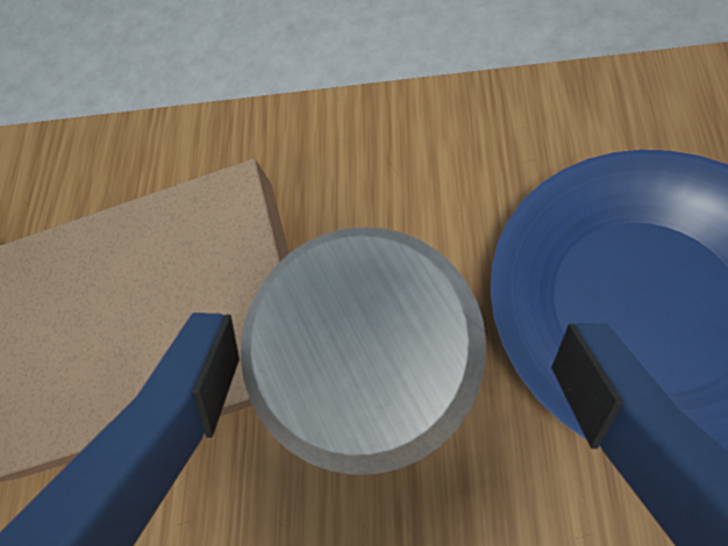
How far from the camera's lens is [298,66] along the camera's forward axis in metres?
1.437

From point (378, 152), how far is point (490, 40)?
1.358 m

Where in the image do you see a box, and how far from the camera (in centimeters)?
[106, 314], 21.3 centimeters

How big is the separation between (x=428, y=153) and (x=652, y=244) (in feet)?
0.413

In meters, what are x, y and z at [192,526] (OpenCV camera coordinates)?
(-0.084, 0.125, 0.203)

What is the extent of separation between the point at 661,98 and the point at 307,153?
0.205m

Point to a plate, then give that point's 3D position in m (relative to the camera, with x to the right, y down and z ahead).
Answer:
[652,284], at (0.140, 0.005, 0.207)

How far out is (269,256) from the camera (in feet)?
0.692

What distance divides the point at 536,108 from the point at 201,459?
269mm

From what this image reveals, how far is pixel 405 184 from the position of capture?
0.246 metres

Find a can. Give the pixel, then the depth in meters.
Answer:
(363, 351), 0.085 meters

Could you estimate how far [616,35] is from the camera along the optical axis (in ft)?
4.296

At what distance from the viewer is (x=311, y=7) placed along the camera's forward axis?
59.60 inches

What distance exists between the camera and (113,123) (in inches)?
11.43

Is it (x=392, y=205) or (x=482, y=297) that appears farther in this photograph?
(x=392, y=205)

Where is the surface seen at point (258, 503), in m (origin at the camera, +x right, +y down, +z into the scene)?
(-0.052, 0.113, 0.203)

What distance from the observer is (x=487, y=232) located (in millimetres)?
231

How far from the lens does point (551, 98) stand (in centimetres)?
25.1
